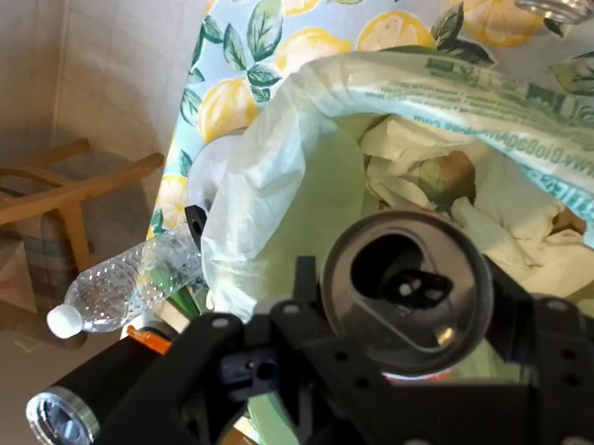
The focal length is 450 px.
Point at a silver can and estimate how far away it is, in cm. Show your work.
Pixel: (406, 283)
Opposite edges: (341, 234), (474, 346)
Span in pixels = √((474 - 341)² + (346 - 234)²) = 174 px
Physical span ≈ 5.2 cm
Depth = focal length × physical span / span in pixels = 450 × 5.2 / 174 = 13.4 cm
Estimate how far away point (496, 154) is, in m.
0.356
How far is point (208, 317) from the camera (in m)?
0.115
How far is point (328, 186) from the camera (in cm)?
31.6
